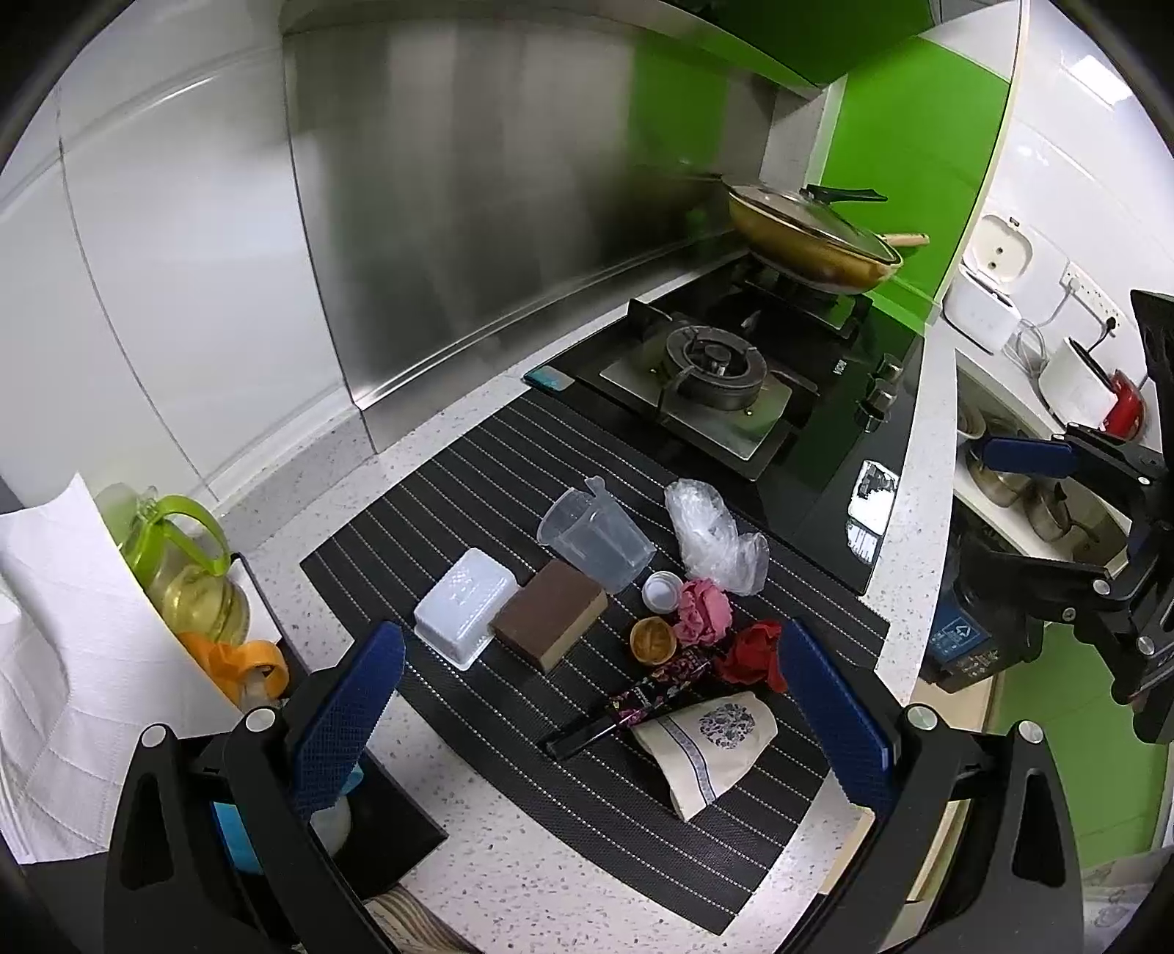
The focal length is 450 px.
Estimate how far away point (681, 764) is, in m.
0.231
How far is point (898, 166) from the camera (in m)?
0.583
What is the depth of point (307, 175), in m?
0.202
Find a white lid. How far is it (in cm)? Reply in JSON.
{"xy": [454, 614], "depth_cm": 28.0}
